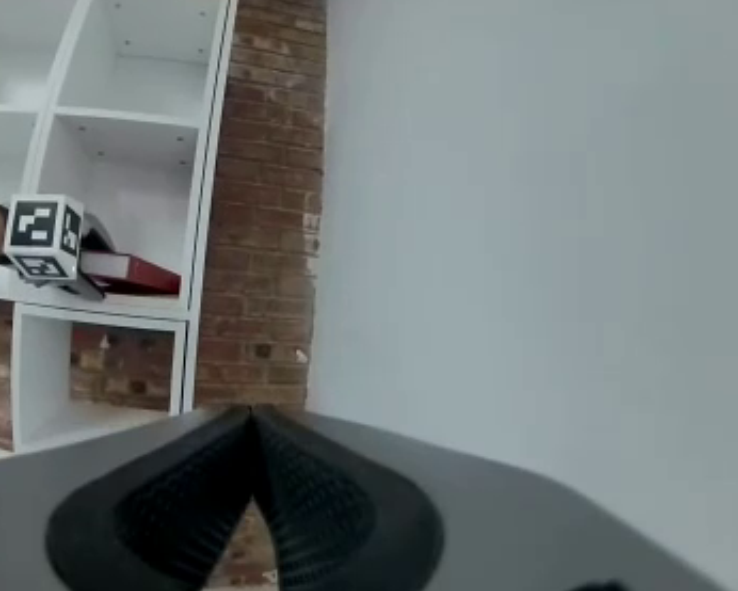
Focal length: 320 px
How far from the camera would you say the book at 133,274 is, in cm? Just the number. 36.3
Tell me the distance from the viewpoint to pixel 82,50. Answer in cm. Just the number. 32.2
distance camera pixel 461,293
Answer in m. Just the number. 0.443
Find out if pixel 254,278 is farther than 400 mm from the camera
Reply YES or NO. YES.
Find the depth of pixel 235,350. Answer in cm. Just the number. 77.6
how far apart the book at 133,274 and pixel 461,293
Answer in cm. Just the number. 44.8
